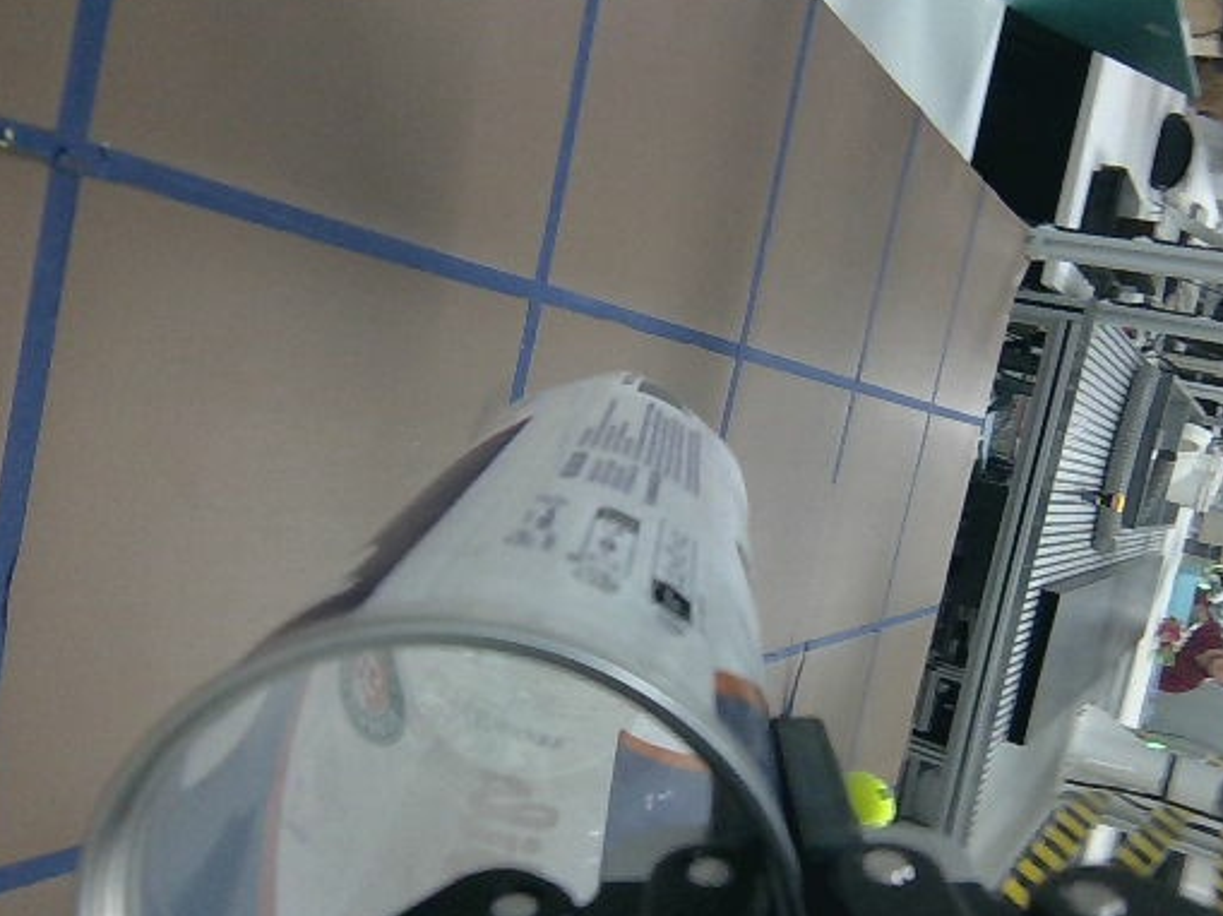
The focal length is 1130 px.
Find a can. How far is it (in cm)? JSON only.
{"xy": [522, 688], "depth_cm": 21.7}
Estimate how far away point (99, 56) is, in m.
0.337
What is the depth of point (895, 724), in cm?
136.6
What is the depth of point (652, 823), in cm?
20.4
